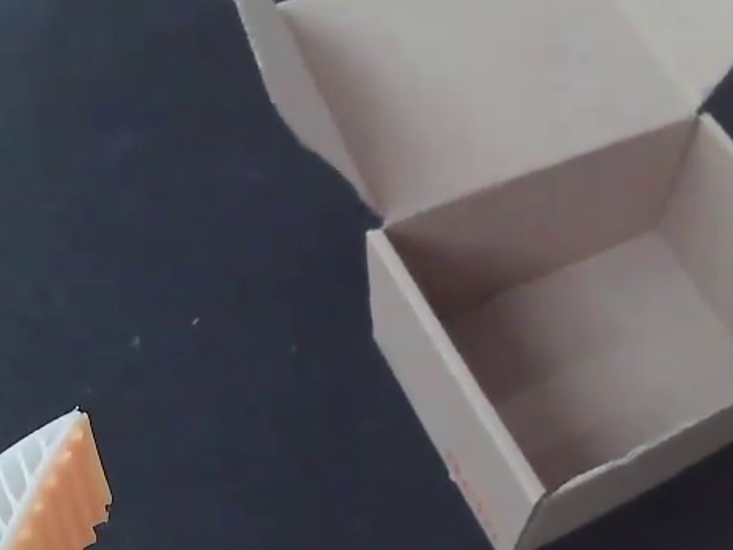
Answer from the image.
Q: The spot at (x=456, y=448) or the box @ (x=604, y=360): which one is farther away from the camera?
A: box @ (x=604, y=360)
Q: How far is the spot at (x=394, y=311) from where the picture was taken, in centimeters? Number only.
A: 35.3
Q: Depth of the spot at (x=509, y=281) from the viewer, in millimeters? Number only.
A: 423
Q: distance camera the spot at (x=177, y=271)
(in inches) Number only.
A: 17.4
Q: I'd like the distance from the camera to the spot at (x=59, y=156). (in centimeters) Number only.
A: 49.1
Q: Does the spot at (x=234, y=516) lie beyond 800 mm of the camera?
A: no
